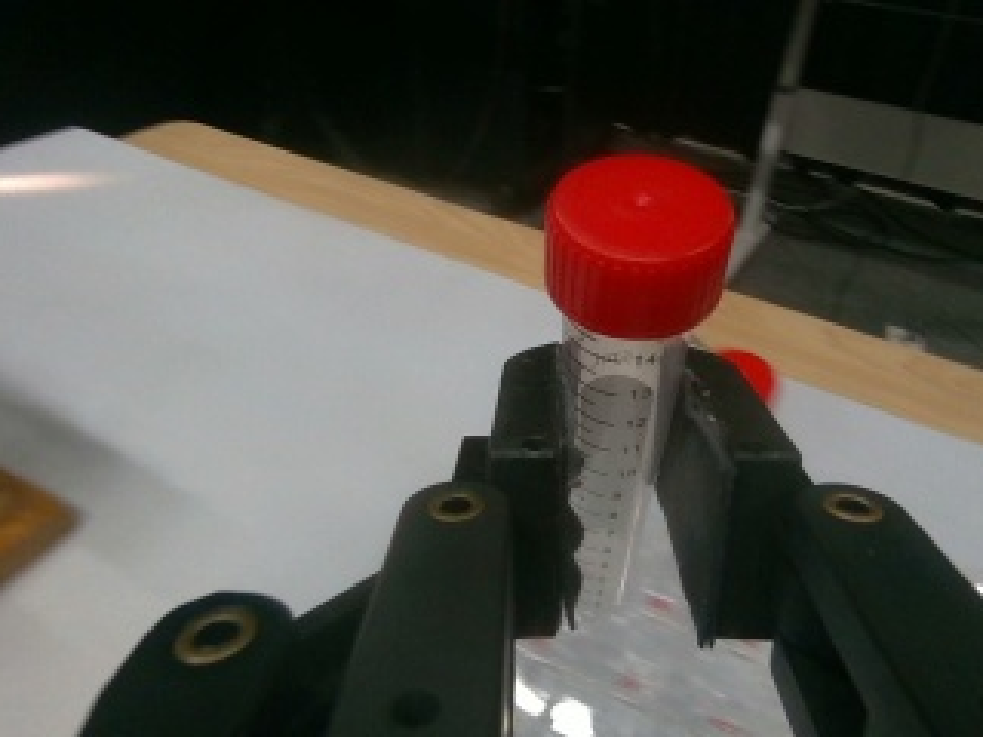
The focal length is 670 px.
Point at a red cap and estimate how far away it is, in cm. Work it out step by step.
Position in the image: (637, 207)
Opposite edges: (548, 245), (729, 245)
Size in the image = 729 - 548 = 181 px
Physical size ≈ 1.6 cm
Distance from the camera = focal length * physical size / size in the image = 670 * 1.6 / 181 = 5.9 cm
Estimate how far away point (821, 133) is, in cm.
155.4
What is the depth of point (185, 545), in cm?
26.9
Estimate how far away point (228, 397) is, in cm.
33.5
